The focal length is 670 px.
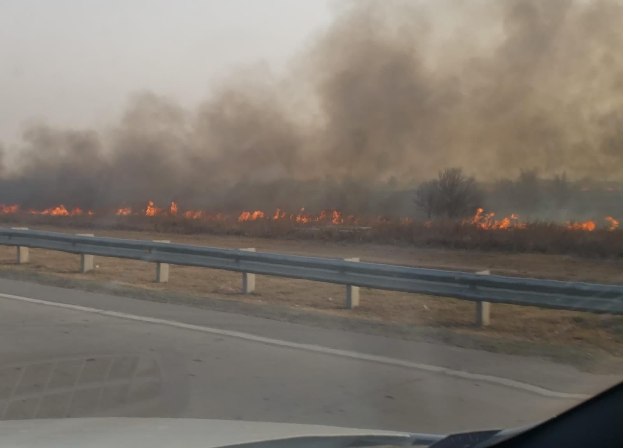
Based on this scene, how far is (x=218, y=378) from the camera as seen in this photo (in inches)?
207

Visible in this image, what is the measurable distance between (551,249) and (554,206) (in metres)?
8.24

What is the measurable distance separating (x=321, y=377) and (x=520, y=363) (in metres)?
1.81

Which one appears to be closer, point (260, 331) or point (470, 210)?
point (260, 331)

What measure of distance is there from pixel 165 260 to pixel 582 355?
6.46 m

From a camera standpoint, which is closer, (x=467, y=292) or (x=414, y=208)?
(x=467, y=292)

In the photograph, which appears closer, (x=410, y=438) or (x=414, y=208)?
(x=410, y=438)

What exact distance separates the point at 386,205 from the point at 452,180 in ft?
11.9

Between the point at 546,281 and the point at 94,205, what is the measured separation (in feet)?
115

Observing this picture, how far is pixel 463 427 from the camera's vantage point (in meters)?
4.25

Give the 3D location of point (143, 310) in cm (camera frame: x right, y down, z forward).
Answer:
(-202, 104, 806)

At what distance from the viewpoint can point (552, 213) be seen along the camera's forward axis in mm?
23609

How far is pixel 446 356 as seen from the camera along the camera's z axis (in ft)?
19.9

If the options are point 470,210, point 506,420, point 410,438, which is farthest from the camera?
point 470,210

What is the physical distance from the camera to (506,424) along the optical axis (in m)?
4.30

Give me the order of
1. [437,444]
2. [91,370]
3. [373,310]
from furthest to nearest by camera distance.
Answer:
1. [373,310]
2. [91,370]
3. [437,444]

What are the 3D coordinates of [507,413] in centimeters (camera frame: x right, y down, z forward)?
(131, 127, 450)

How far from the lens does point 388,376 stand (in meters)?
5.33

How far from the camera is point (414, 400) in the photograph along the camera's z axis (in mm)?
4770

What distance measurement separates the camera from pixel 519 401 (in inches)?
187

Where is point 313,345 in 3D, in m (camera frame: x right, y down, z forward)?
(0.02, 1.16, 6.37)

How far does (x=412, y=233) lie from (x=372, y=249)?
8.31 feet

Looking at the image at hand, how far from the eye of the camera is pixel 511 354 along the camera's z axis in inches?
242
